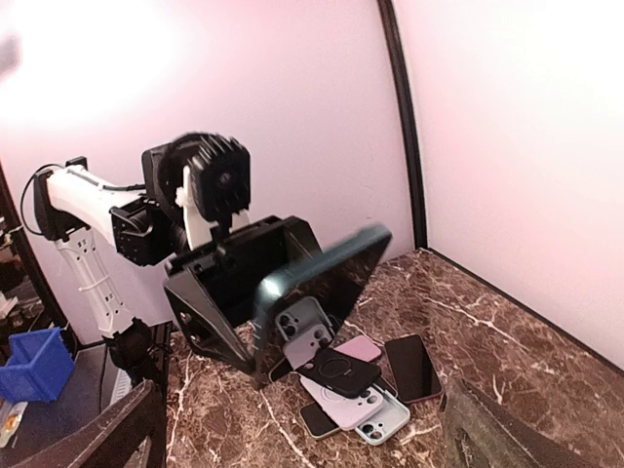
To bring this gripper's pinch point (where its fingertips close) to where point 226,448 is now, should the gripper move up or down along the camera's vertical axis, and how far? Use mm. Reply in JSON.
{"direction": "down", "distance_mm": 273}

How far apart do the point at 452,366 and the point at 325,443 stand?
244mm

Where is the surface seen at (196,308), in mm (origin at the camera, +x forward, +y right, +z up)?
(193, -65, -45)

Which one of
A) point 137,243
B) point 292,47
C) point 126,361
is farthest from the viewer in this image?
point 292,47

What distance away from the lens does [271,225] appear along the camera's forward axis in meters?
0.25

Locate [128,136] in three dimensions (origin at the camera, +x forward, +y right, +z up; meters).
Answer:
(0.640, -0.381, 0.216)

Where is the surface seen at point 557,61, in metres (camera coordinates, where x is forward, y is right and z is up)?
(0.364, 0.392, 0.267)

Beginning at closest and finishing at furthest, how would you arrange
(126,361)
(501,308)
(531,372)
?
1. (531,372)
2. (126,361)
3. (501,308)

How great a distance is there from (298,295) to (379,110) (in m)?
0.77

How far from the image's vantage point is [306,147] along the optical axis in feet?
2.53

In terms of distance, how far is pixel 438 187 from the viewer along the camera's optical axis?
79.5 centimetres

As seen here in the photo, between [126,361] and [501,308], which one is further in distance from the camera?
[501,308]

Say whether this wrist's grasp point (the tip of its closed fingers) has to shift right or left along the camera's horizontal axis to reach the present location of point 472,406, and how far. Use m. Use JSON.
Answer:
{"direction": "right", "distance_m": 0.047}

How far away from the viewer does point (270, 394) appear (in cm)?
52.6

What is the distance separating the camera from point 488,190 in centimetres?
62.0

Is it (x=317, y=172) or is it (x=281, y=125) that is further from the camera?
(x=317, y=172)

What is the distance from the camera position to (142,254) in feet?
1.04

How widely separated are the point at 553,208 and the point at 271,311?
0.57 metres

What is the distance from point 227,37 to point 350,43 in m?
0.29

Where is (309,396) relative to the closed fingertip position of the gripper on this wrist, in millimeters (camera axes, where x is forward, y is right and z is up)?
(415, 10, -214)

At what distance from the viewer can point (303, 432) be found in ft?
1.45

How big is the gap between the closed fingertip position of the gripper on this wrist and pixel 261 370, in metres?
0.09

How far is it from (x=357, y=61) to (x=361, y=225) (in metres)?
0.42

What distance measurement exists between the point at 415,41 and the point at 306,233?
68.6 centimetres

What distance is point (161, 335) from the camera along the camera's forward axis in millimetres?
745

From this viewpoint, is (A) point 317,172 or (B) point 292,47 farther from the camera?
(A) point 317,172

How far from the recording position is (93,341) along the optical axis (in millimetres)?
749
